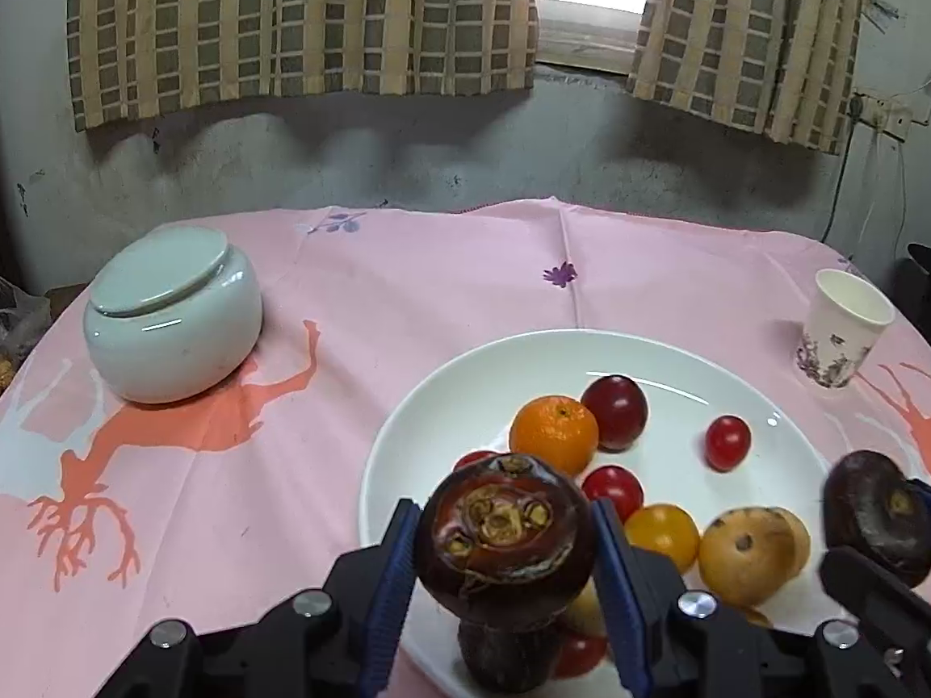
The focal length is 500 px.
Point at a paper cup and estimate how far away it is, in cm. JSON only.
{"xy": [844, 332], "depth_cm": 29.8}
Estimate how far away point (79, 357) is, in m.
0.294
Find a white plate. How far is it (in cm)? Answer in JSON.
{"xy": [422, 405], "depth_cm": 26.5}
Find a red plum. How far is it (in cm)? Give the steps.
Location: (614, 411)
Opposite edges: (604, 376), (631, 446)
Size in pixels = sqrt((631 - 604)^2 + (446 - 376)^2) = 75 px
Physical size ≈ 4.2 cm
Depth = focal length * physical size / size in pixels = 500 * 4.2 / 75 = 28.0 cm
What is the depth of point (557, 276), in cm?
40.8
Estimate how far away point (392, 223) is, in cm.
46.8
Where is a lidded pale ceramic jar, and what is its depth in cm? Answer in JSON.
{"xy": [174, 316], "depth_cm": 25.1}
